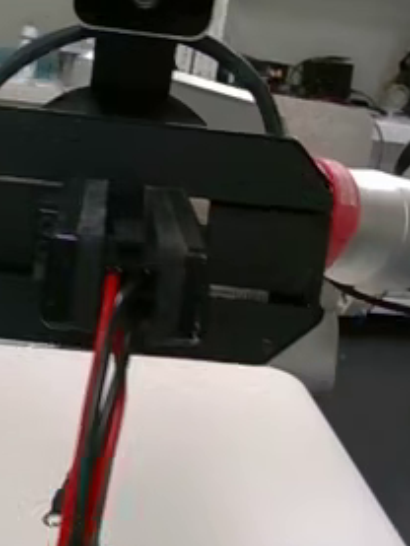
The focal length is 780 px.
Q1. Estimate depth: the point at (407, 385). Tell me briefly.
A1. Roughly 2767 millimetres.

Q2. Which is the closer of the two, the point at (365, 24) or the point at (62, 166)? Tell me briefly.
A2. Should be the point at (62, 166).

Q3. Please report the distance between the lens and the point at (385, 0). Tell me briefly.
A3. The camera is 3027 millimetres from the point at (385, 0).

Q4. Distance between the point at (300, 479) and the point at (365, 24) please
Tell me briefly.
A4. Around 2552 millimetres.

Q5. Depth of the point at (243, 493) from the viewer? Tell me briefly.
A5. I'd estimate 788 millimetres.

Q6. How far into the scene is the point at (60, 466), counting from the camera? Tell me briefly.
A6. The camera is 765 millimetres from the point at (60, 466).

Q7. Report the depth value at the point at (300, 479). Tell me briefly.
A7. Roughly 833 millimetres.

